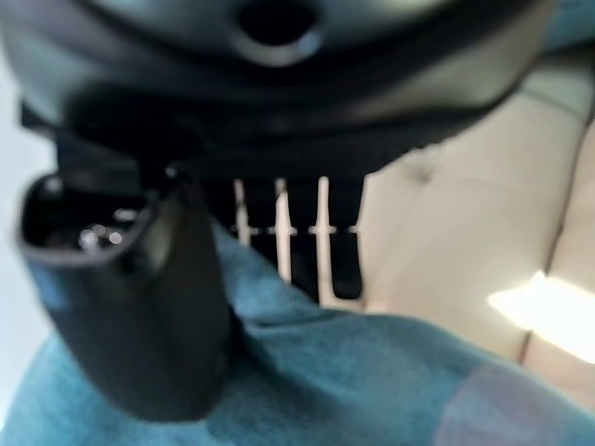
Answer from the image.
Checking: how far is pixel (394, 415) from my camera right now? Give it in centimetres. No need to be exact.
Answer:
9
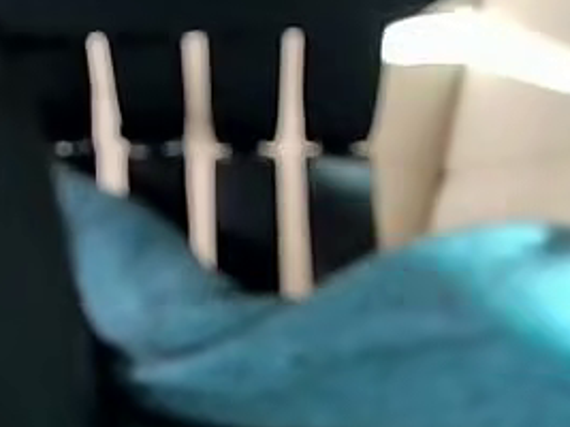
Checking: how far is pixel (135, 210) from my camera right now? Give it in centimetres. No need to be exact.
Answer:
11
